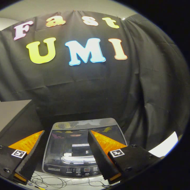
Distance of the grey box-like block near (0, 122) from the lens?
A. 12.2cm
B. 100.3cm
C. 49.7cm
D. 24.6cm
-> A
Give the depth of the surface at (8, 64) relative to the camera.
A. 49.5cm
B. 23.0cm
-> A
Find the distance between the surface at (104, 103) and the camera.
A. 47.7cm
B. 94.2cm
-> B
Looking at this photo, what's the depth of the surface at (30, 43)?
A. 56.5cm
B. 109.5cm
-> A
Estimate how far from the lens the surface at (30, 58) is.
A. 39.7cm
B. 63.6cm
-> B
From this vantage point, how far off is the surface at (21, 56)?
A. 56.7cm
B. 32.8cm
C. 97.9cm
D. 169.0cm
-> A
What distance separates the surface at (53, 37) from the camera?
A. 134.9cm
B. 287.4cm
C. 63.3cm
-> C
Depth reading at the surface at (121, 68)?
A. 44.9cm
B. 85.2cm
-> B
